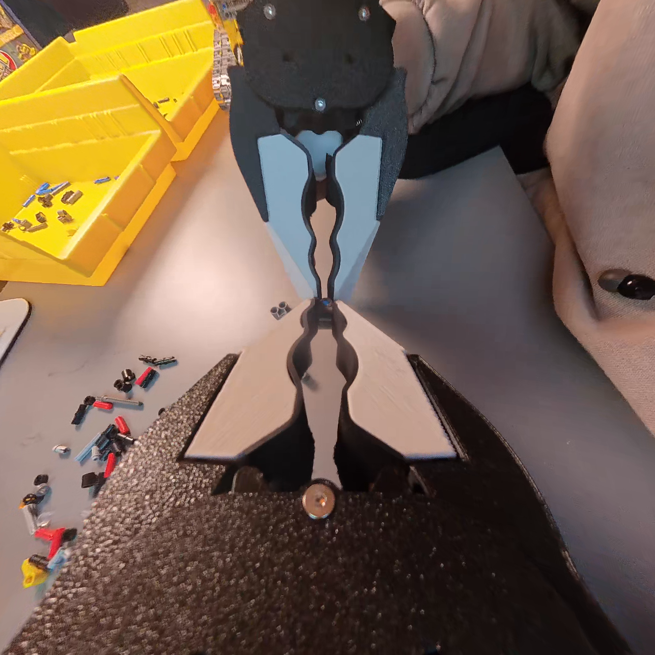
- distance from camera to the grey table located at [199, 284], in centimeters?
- About 27.0 centimetres.
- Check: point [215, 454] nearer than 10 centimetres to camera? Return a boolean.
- True
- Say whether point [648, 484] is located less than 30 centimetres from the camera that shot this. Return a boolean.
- True
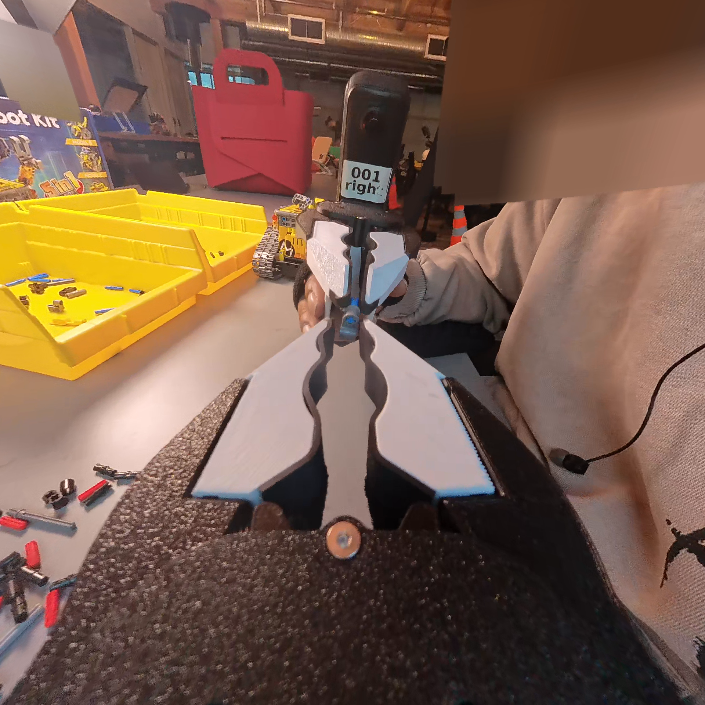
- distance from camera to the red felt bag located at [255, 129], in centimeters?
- About 85.3 centimetres.
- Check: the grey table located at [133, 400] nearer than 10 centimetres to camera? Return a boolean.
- False
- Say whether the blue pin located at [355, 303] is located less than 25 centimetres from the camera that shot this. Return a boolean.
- True
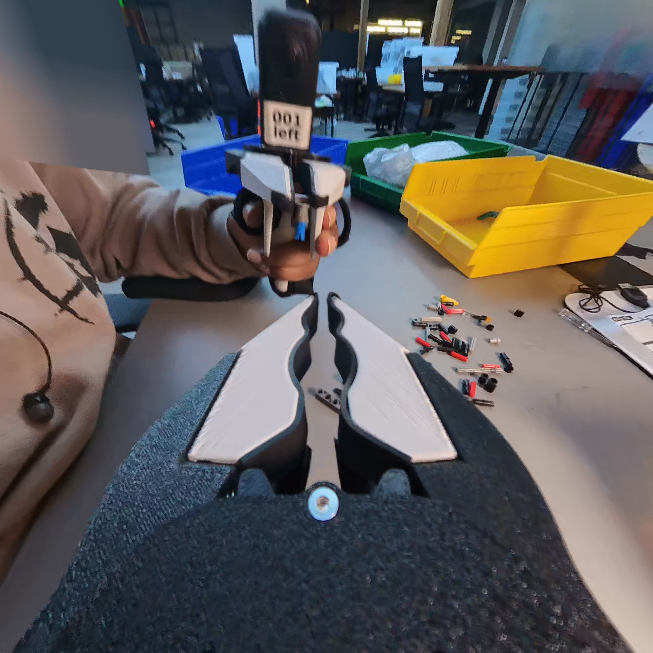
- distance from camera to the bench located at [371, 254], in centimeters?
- About 43.8 centimetres.
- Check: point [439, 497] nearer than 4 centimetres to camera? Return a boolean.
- False
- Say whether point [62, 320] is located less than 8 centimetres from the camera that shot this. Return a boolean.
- False
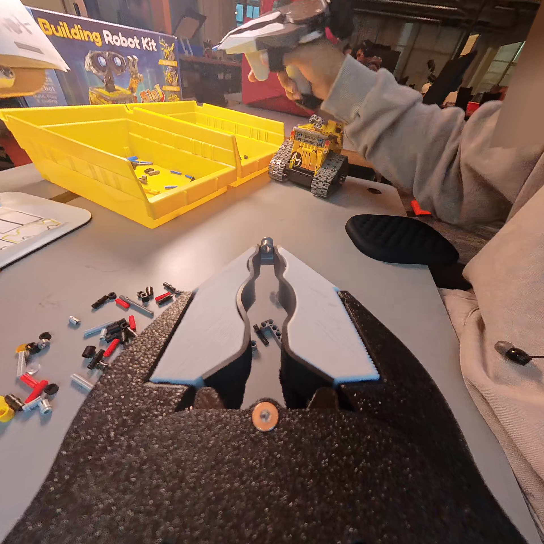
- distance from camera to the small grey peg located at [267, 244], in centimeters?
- About 14.0 centimetres.
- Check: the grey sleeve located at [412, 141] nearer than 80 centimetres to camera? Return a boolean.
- True
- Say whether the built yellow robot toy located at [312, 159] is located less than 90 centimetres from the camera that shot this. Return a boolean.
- True
